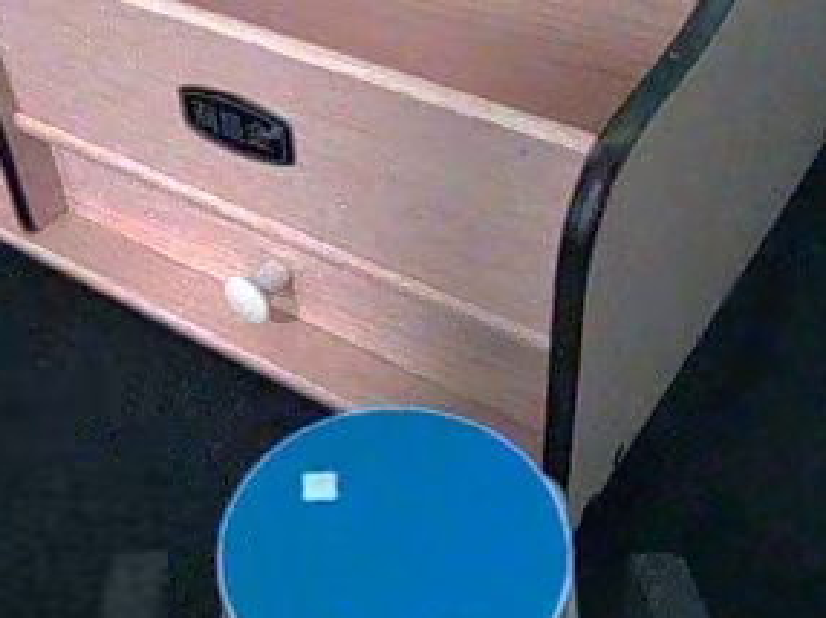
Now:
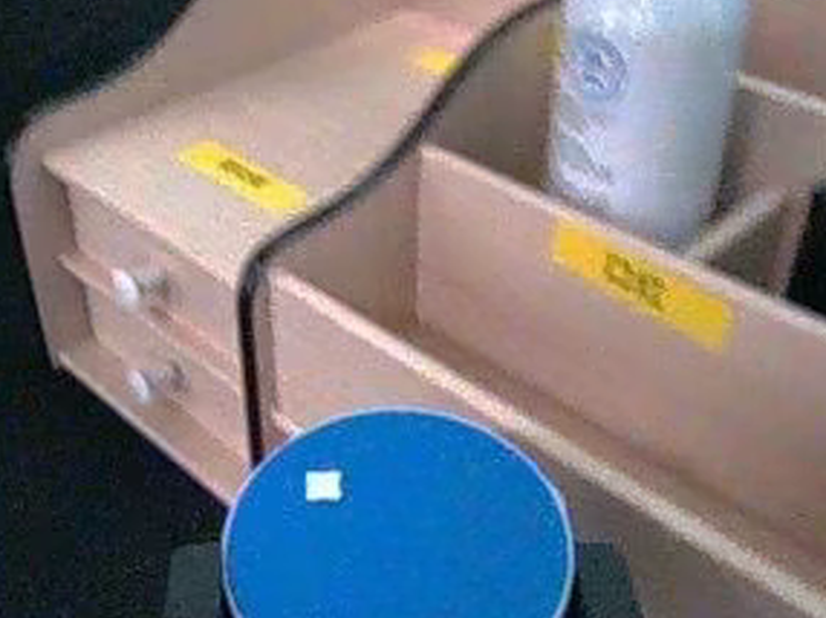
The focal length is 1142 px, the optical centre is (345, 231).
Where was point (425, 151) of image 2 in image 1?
out of view
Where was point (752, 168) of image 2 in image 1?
out of view
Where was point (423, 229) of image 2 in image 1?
out of view
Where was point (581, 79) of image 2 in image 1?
out of view
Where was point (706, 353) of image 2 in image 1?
out of view
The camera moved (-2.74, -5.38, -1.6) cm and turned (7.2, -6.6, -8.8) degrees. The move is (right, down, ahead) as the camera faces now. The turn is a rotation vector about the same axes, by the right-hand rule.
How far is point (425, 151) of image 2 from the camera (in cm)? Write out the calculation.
In image 1: out of view, so can't triangulate
Depth ≈ 31.7 cm
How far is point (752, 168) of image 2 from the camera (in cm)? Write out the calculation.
In image 1: out of view, so can't triangulate
Depth ≈ 31.1 cm
